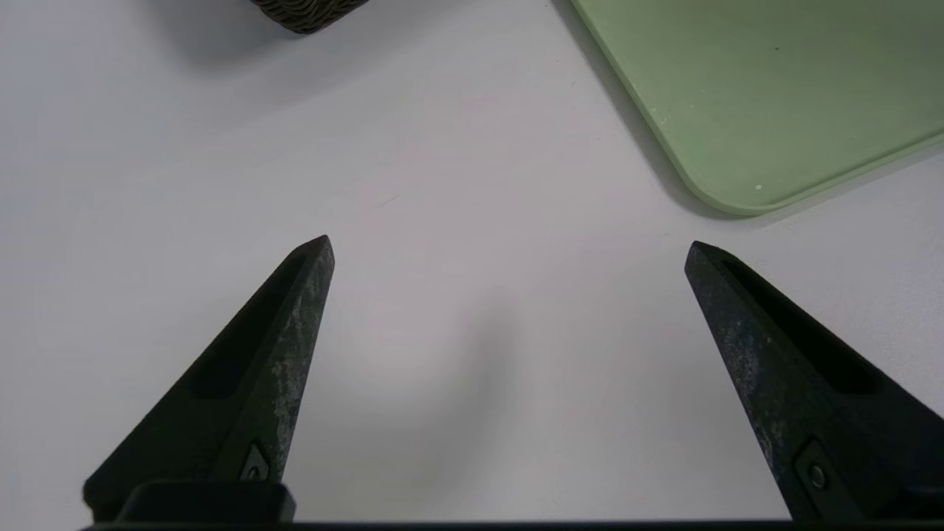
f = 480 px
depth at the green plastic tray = 25.3 centimetres
